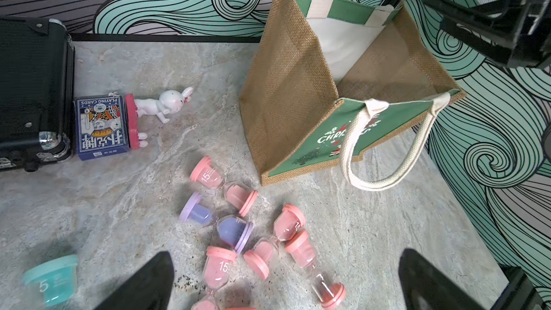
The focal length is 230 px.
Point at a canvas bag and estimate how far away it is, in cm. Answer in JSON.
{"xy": [313, 123], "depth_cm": 26.6}
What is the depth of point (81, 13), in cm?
40.9
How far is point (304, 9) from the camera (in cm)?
30.7
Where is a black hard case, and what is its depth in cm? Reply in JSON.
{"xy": [19, 50], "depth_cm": 30.5}
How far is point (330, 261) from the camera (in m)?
0.393
